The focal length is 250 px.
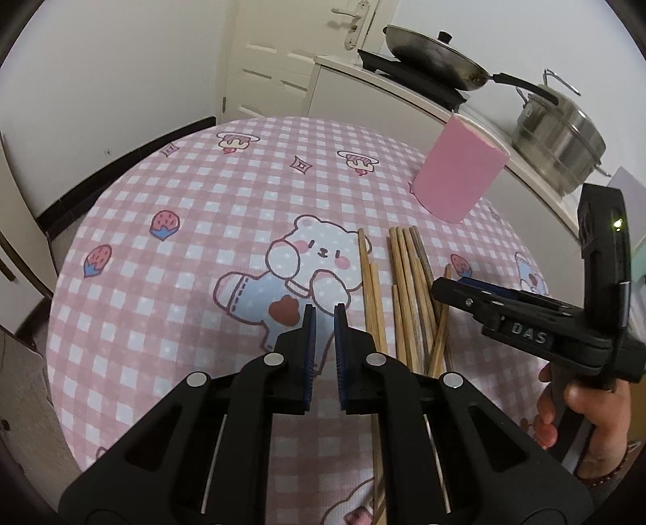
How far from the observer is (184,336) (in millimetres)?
126

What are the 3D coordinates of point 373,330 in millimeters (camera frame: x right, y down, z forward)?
(33, 55, 160)

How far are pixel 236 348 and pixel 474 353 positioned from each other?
18.2 cm

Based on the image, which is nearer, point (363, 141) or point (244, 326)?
point (244, 326)

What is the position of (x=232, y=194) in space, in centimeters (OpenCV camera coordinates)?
(-8.2, -4.9, 20.7)

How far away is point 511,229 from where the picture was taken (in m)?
0.316

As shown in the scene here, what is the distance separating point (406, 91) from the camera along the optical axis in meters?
0.421

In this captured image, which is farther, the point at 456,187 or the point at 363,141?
the point at 363,141

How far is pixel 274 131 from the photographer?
0.964 ft

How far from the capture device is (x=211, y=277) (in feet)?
0.509

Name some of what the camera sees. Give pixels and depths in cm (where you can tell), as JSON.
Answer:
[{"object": "frying pan", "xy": [432, 52], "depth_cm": 40.8}, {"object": "white door", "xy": [291, 60], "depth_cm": 95.2}, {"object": "pink checked tablecloth", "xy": [202, 226], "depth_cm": 17.7}, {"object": "steel pot", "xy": [561, 129]}]

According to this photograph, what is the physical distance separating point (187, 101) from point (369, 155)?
4.856 feet

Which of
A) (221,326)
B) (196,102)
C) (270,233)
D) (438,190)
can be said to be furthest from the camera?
(196,102)

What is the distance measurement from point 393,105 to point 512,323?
1.623 ft

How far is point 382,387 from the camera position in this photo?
0.065 meters

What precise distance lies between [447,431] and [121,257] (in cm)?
21.0

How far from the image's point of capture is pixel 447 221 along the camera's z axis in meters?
0.268

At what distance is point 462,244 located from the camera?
0.825 ft
